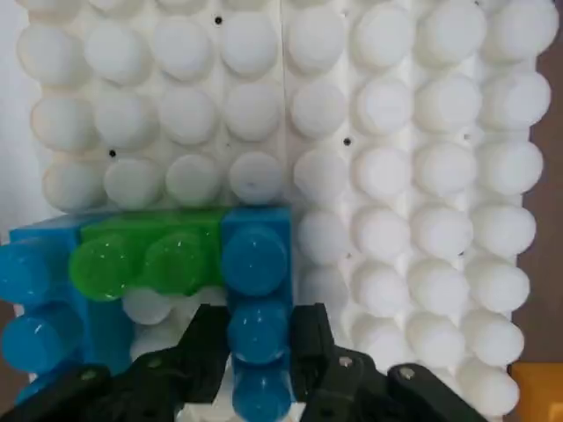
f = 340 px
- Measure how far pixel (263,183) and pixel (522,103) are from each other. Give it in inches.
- ~5.0 inches
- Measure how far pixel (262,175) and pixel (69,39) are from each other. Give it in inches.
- ~4.4 inches
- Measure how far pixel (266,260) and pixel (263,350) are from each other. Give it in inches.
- ~1.3 inches
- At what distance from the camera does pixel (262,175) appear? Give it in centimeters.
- ~16.5 centimeters
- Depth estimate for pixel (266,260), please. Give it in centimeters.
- ~13.4 centimeters
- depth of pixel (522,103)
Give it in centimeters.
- ~15.7 centimeters
